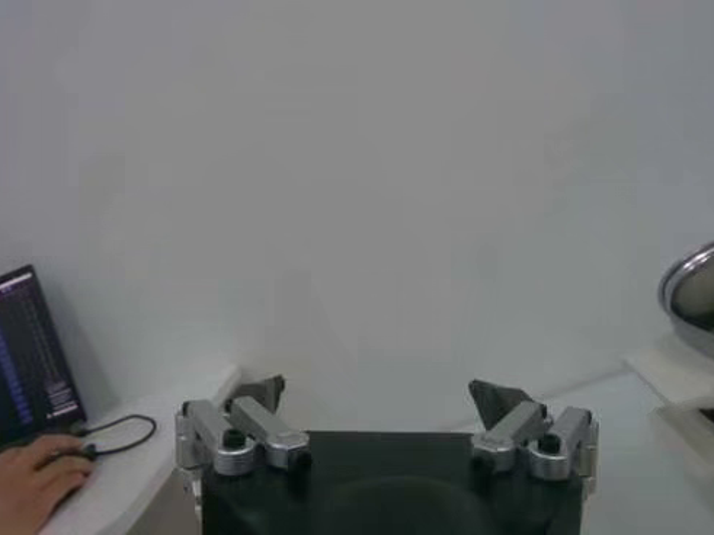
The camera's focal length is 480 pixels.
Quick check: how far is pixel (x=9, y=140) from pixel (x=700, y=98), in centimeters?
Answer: Best guess: 96 cm.
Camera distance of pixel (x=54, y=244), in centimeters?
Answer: Pixel (x=54, y=244) sits about 73 cm away.
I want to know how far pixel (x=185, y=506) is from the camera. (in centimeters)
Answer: About 77 cm from the camera.
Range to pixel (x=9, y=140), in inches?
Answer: Roughly 28 in from the viewpoint.
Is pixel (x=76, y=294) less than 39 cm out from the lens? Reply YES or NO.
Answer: NO
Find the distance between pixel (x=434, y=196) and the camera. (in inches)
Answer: Roughly 26 in from the viewpoint.
